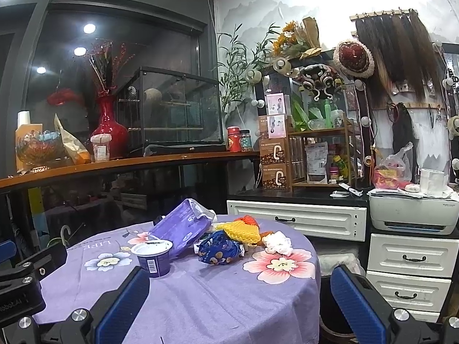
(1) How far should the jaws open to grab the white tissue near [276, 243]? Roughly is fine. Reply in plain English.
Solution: About 6 cm.
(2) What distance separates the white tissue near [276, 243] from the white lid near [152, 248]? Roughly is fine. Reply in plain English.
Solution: Best guess: 27 cm.
